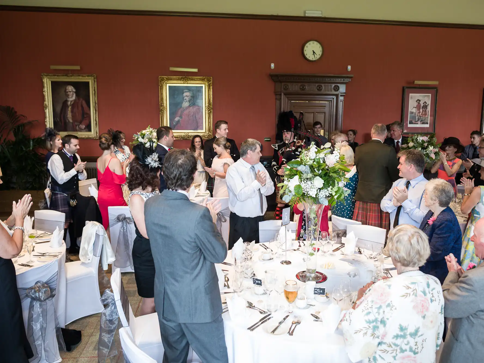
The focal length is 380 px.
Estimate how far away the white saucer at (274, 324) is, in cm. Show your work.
Endpoints: (262, 326), (290, 324)
True span ≈ 16.2 cm
Span in pixels = sqrt((290 - 262)^2 + (326 - 324)^2) = 28 px
Distance from the camera = focal length * true span / span in pixels = 380 * 16.2 / 28 = 219.9 cm
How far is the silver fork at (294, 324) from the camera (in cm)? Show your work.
Endpoints: (299, 315), (290, 335)
True span ≈ 13.0 cm
Span in pixels = sqrt((299 - 290)^2 + (335 - 315)^2) = 22 px
Distance from the camera = focal length * true span / span in pixels = 380 * 13.0 / 22 = 224.5 cm
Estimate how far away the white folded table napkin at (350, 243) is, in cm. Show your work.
Endpoints: (348, 233), (352, 254)
True span ≈ 19.0 cm
Span in pixels = sqrt((352 - 348)^2 + (254 - 233)^2) = 21 px
Distance from the camera = focal length * true span / span in pixels = 380 * 19.0 / 21 = 343.8 cm
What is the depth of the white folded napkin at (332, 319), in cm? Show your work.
Endpoints: (331, 303), (331, 332)
True span ≈ 16.4 cm
Span in pixels = 332 - 303 = 29 px
Distance from the camera = focal length * true span / span in pixels = 380 * 16.4 / 29 = 214.9 cm
